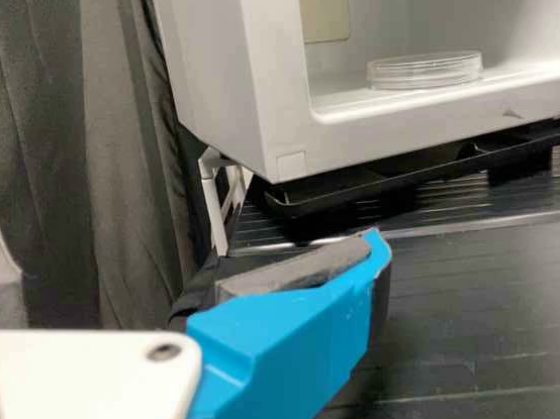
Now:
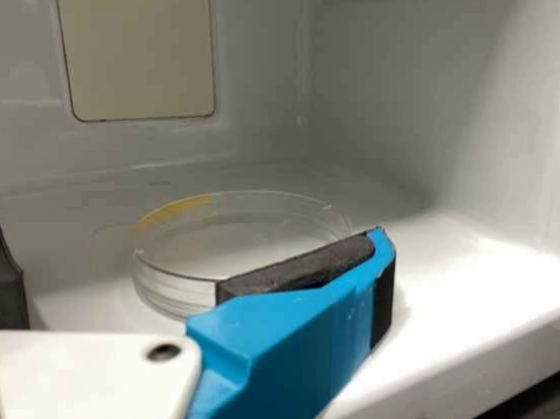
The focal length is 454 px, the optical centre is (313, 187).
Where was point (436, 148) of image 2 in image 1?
[501, 25]
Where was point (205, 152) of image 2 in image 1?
[346, 64]
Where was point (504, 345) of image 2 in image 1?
[547, 84]
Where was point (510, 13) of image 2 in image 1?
out of view
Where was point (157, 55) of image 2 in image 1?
[318, 1]
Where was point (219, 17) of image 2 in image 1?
out of view
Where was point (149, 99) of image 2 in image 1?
[314, 30]
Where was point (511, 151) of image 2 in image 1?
[545, 10]
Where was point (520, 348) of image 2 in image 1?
[555, 88]
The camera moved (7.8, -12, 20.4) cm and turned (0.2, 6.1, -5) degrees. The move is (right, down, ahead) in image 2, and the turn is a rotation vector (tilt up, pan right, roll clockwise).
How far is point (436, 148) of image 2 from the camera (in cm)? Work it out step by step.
In image 1: (501, 25)
Lens distortion: small
Without the rotation = (501, 25) rotated by (-0.2, -6.1, 5) degrees = (459, 47)
Shift in y = 47 − 148 = -101 px
Pixels from centre = 47 − 187 = -140 px
Depth = (focal length × move down − pixels from centre × move ahead) / shift = (454 × (-12) − (-140) × 20.4) / (-101) = (-5448 − (-2856)) / (-101) = -2592 / (-101) = 25.7 cm
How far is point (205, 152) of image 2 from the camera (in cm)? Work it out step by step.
In image 1: (346, 64)
Lens distortion: small
Without the rotation = (346, 64) rotated by (-0.2, -6.1, 5) degrees = (308, 67)
Shift in x = 308 − 205 = 103 px
Pixels from centre = 308 − 313 = -5 px
Depth = (focal length × move right − pixels from centre × move ahead) / shift = (454 × 7.8 − (-5) × 20.4) / 103 = (3541.2 − (-102)) / 103 = 3643.2 / 103 = 35.4 cm
